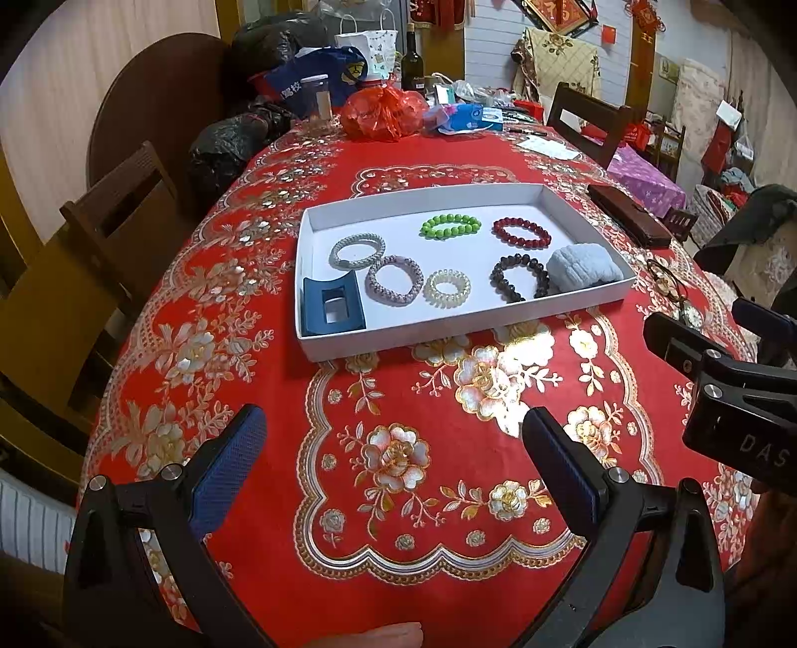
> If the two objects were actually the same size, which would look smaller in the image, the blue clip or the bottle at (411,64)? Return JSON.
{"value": "the bottle"}
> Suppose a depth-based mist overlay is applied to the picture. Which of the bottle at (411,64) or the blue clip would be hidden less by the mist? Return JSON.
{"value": "the blue clip"}
